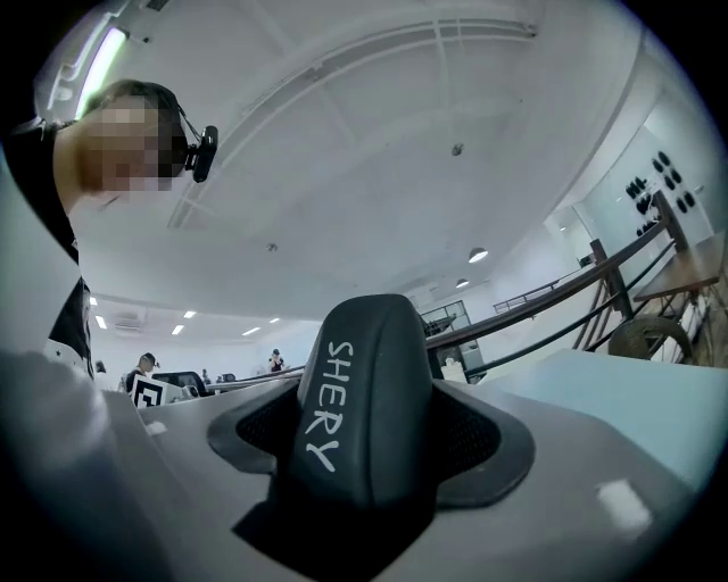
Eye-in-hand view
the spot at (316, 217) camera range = 9.7 feet
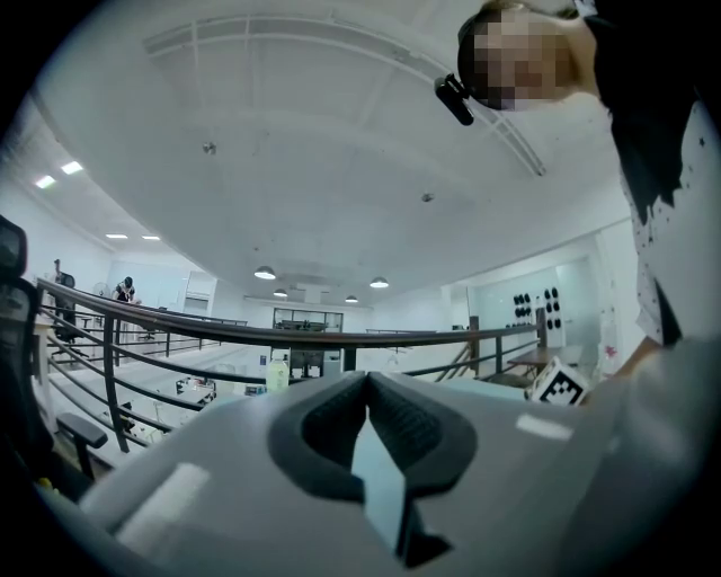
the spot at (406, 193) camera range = 9.8 feet
